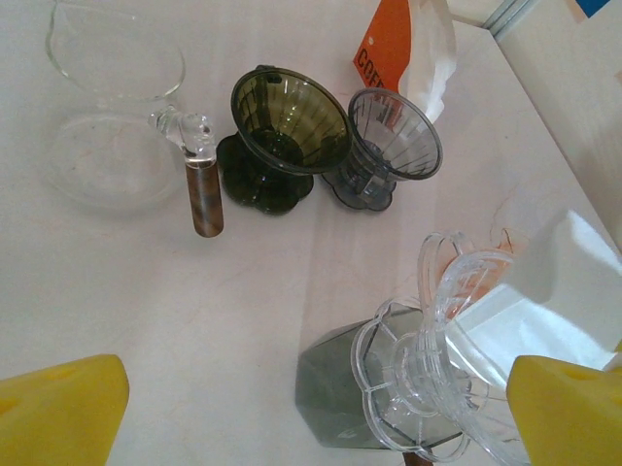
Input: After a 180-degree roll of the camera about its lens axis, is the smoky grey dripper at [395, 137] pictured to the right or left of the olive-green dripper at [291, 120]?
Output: left
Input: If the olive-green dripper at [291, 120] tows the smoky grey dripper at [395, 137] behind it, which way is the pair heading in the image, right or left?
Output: left
